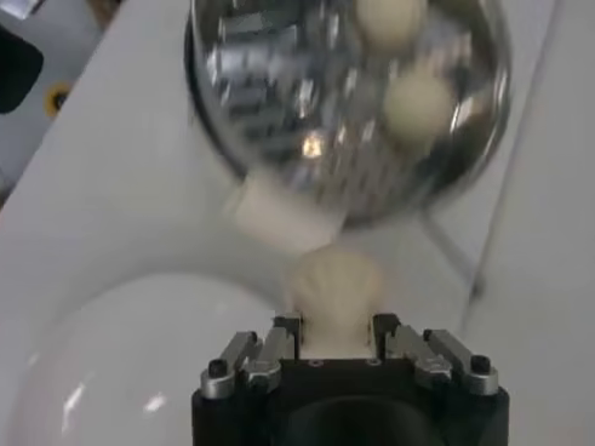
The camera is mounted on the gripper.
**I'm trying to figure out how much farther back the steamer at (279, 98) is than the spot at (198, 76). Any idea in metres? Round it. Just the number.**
0.05

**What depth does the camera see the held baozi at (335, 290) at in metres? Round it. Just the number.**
0.24

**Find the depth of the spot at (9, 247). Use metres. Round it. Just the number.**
0.42

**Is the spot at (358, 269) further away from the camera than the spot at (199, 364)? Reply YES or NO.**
NO

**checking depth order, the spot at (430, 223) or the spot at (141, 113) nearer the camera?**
spot at (141, 113)

